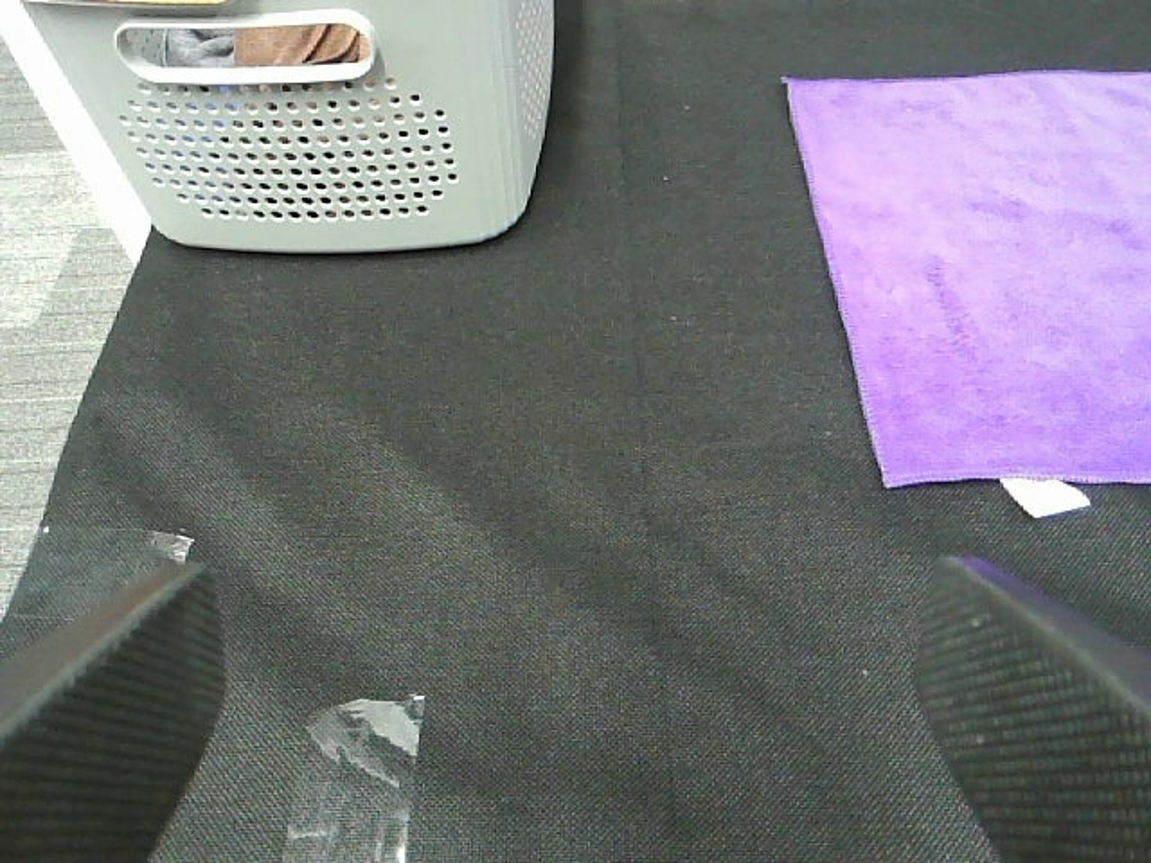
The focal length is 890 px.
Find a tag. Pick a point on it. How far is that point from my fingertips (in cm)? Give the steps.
Where the fingertips would meet: pixel (571, 625), depth ≈ 12.1 cm
Tag: pixel (1045, 497), depth ≈ 40.5 cm
Forward = object depth - fingertip depth = 40.5 - 12.1 = 28.4 cm
Right of the fingertips ≈ 21.4 cm
Down from the fingertips ≈ 1.6 cm
Distance = √(forward² + right² + down²) = √(28.4² + 21.4² + 1.6²) = 35.6 cm
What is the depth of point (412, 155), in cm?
46.3
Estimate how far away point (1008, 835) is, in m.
0.102
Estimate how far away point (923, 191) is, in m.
0.538
